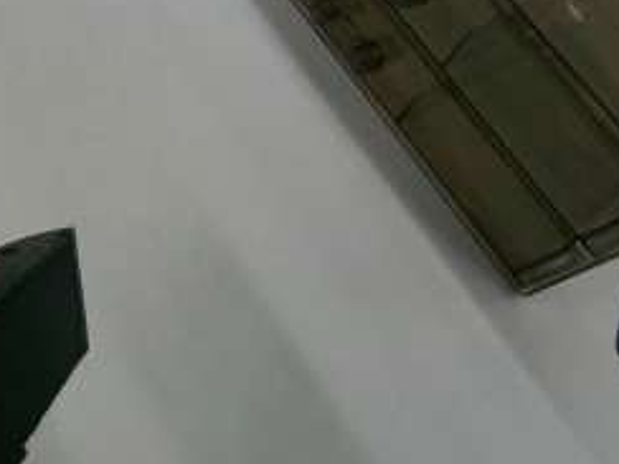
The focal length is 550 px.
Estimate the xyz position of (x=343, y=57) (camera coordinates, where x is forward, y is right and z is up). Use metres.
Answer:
(0.218, 0.014, 0.070)

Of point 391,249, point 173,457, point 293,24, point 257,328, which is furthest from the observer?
point 293,24

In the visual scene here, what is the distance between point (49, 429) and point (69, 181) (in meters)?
0.071

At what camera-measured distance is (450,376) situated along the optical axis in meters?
0.184

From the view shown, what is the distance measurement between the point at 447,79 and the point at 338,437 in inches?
4.77

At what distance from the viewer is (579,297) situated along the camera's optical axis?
0.707ft

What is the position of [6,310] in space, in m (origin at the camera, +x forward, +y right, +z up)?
(0.069, -0.038, -0.010)

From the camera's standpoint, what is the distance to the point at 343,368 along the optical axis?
0.568 ft

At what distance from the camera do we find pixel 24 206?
0.160m

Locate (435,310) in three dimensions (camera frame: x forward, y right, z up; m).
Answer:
(0.192, 0.043, -0.027)

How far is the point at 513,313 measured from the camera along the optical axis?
0.202m

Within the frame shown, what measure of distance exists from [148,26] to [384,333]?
13.8cm

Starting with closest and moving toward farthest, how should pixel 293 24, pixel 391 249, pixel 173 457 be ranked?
pixel 173 457 < pixel 391 249 < pixel 293 24

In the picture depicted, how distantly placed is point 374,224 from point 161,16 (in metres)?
0.111

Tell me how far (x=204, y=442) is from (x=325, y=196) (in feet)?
0.293

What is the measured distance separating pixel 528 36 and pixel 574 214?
2.23 inches

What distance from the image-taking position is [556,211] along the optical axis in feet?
0.585

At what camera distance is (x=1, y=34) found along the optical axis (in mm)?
179

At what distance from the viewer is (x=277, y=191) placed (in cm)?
19.0

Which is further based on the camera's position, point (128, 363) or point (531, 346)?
point (531, 346)

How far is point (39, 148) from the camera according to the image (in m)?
0.168

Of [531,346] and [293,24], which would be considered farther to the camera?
[293,24]
